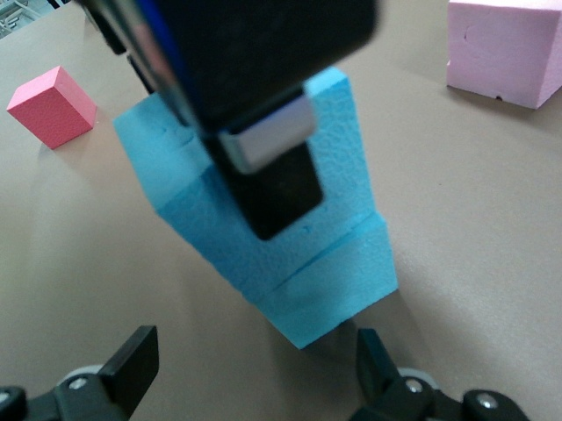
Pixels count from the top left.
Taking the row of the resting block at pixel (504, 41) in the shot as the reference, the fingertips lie below it.
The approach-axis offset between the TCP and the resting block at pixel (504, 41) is 2.1in.
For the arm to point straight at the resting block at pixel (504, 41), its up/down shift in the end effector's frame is 6.1in up.
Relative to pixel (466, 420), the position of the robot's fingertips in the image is higher.
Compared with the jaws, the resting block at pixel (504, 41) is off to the right.
